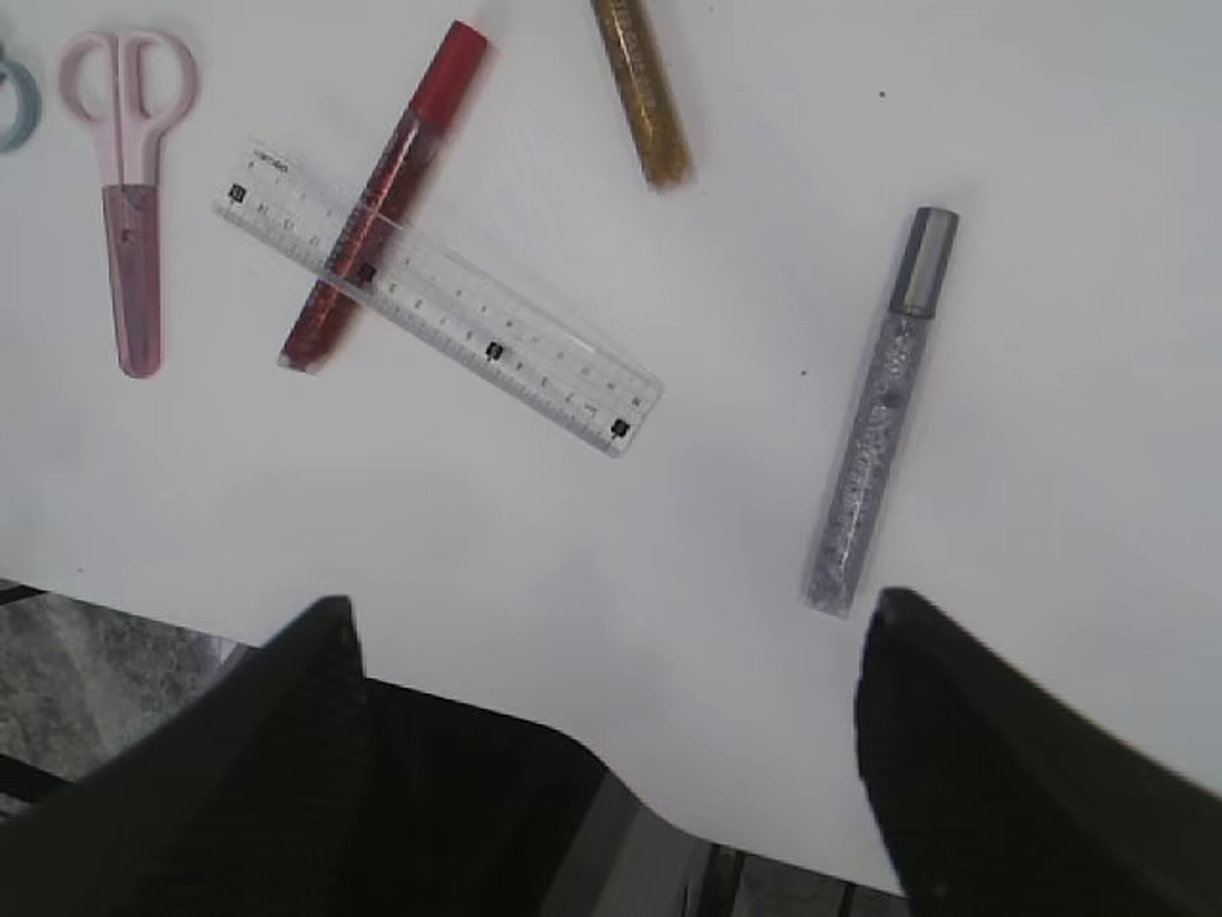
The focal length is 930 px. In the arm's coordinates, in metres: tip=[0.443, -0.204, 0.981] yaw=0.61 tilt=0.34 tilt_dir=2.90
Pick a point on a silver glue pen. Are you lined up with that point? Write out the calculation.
Silver glue pen: at (879, 413)
Where the gripper would land: (725, 399)
Gap right in the image ≈ 0.048 m
Gap up in the image ≈ -0.002 m
Image right, in the arm's axes = (cos(yaw), sin(yaw)) = (cos(0.61), sin(0.61)) = (0.820, 0.573)
Image up, in the arm's axes = (-sin(yaw), cos(yaw)) = (-0.573, 0.820)
Move = gap right × image right + gap up × image up = 0.048 × (0.820, 0.573) + (-0.002) × (-0.573, 0.820) = (0.041, 0.026) m
Goal = tip + move = (0.443, -0.204) + (0.041, 0.026) = (0.484, -0.178) m
Distance to move = √(0.041² + 0.026²) = 0.049 m
Lined up (within 0.02 m)? 0.049 ≥ 0.02, so no
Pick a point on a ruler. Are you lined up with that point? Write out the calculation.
Ruler: at (436, 297)
Where the gripper would land: (725, 399)
Gap right in the image ≈ -0.097 m
Gap up in the image ≈ 0.032 m
Image right, in the arm's axes = (cos(yaw), sin(yaw)) = (cos(0.61), sin(0.61)) = (0.820, 0.573)
Image up, in the arm's axes = (-sin(yaw), cos(yaw)) = (-0.573, 0.820)
Move = gap right × image right + gap up × image up = -0.097 × (0.820, 0.573) + 0.032 × (-0.573, 0.820) = (-0.098, -0.029) m
Goal = tip + move = (0.443, -0.204) + (-0.098, -0.029) = (0.345, -0.233) m
Distance to move = √((-0.098)² + (-0.029)²) = 0.102 m
Lined up (within 0.02 m)? 0.102 ≥ 0.02, so no
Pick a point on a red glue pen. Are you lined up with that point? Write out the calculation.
Red glue pen: at (379, 191)
Where the gripper would land: (725, 399)
Gap right in the image ≈ -0.116 m
Gap up in the image ≈ 0.066 m
Image right, in the arm's axes = (cos(yaw), sin(yaw)) = (cos(0.61), sin(0.61)) = (0.820, 0.573)
Image up, in the arm's axes = (-sin(yaw), cos(yaw)) = (-0.573, 0.820)
Move = gap right × image right + gap up × image up = -0.116 × (0.820, 0.573) + 0.066 × (-0.573, 0.820) = (-0.133, -0.012) m
Goal = tip + move = (0.443, -0.204) + (-0.133, -0.012) = (0.310, -0.216) m
Distance to move = √((-0.133)² + (-0.012)²) = 0.134 m
Lined up (within 0.02 m)? 0.134 ≥ 0.02, so no
